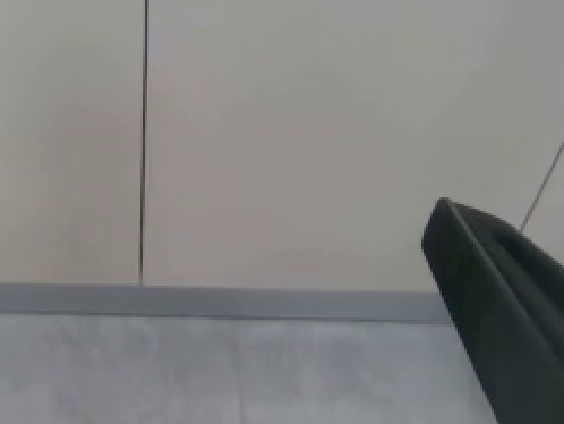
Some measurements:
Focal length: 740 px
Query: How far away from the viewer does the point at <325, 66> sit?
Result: approx. 69.8 centimeters
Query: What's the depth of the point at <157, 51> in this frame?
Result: approx. 66.1 centimeters
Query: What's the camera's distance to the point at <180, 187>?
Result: approx. 76.9 centimeters
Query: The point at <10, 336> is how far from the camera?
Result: approx. 91.0 centimeters
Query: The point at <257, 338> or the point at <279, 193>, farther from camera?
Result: the point at <257, 338>
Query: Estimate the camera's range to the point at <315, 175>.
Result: approx. 78.1 centimeters
